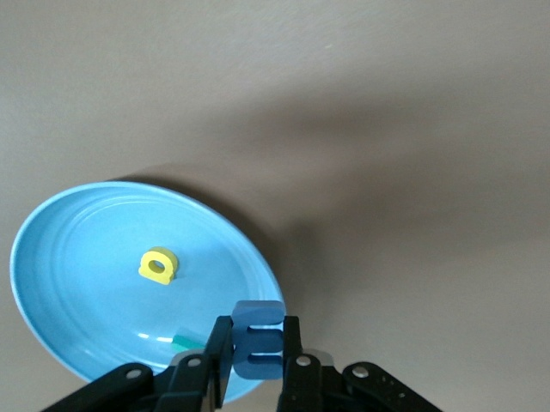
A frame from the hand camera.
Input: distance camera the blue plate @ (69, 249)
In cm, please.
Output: roughly 23.9 cm
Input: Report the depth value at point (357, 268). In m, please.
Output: roughly 0.232 m
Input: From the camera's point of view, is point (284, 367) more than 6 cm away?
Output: yes
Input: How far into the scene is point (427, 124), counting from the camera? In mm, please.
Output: roughly 190 mm
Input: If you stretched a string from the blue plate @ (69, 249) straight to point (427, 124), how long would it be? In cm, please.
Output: roughly 25.4 cm
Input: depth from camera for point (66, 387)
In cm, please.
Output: roughly 31.3 cm
